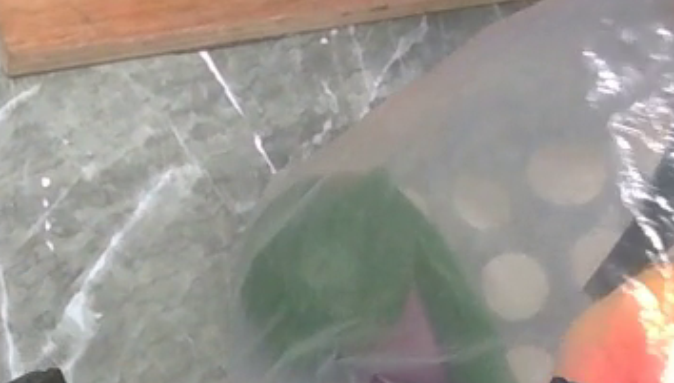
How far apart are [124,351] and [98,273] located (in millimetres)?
35

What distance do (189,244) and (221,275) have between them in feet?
0.063

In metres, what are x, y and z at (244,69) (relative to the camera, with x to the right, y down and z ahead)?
(-0.046, -0.059, 0.420)

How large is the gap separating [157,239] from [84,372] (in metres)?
0.068

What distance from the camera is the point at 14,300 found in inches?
12.35

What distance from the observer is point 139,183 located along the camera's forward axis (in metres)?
0.362

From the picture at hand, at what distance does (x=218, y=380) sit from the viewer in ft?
1.076

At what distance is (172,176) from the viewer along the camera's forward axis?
37.1cm

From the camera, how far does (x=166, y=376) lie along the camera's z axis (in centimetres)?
32.1

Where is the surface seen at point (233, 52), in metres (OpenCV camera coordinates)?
(-0.052, -0.068, 0.423)

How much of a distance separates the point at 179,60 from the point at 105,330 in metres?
0.146

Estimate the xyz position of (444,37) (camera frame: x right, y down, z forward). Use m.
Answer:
(0.063, -0.088, 0.492)

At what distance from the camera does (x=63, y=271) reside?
328 millimetres

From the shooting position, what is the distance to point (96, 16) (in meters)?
0.384

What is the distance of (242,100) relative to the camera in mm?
409

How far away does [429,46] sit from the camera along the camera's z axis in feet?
1.586

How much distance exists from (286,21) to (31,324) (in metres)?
0.207
